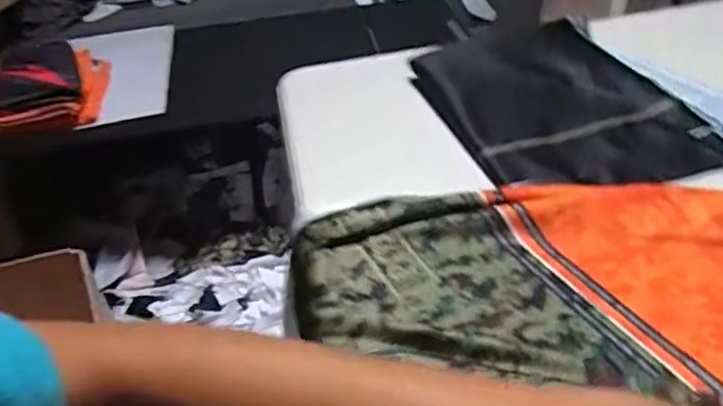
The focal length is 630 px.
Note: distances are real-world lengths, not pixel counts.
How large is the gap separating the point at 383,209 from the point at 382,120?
0.970 feet

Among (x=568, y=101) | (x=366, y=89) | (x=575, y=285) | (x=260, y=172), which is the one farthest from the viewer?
(x=260, y=172)

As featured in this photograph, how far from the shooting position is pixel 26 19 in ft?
7.075

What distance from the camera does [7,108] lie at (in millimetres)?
1357

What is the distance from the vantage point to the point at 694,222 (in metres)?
0.448

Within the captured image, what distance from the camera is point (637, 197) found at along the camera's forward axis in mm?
461

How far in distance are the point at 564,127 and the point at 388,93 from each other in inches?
8.86

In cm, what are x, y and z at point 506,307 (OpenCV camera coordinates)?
(9.4, 6.8, 40.7)

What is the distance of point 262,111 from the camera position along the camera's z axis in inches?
53.37

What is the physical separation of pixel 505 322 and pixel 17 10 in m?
2.317

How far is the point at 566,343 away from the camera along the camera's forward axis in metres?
0.378

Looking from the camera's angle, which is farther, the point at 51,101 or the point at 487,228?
the point at 51,101

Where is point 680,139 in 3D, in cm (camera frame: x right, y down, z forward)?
(27.3, -5.4, 53.5)

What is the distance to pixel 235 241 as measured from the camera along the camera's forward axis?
1550mm

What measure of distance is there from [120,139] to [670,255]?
1166mm

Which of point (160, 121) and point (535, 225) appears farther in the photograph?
point (160, 121)

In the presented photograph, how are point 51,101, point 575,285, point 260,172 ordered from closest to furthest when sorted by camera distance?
point 575,285 → point 51,101 → point 260,172

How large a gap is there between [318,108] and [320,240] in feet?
1.005

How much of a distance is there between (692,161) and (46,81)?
1.301 metres

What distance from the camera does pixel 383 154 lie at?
79.9 cm

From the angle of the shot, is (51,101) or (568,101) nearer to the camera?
(568,101)

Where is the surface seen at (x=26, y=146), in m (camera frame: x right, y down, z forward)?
(-0.685, -0.115, 1.295)

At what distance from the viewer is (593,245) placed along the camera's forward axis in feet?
1.457
